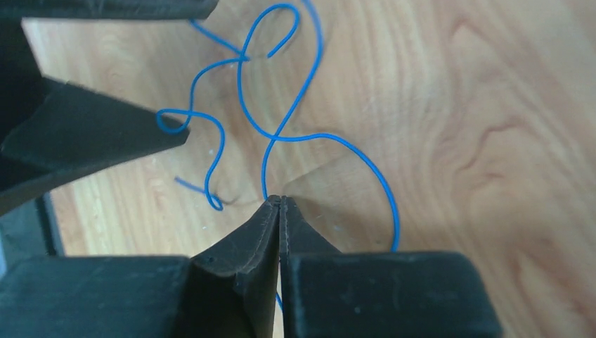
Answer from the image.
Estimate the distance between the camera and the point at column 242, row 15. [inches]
About 6.4 inches.

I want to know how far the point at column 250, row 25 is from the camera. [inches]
About 6.3 inches.

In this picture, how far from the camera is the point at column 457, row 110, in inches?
About 4.4 inches.

